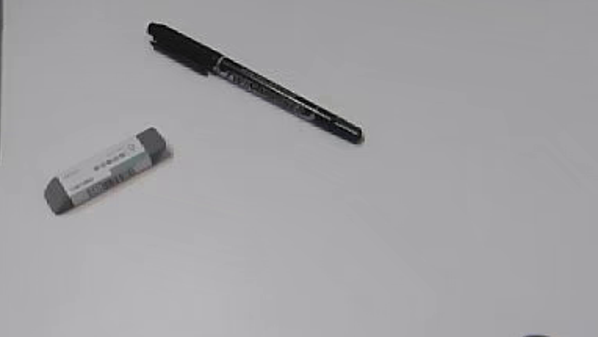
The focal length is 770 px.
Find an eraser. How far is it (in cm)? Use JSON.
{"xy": [107, 170], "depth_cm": 38.6}
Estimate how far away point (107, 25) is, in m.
0.444
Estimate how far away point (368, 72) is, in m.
0.429
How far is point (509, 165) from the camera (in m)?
0.401
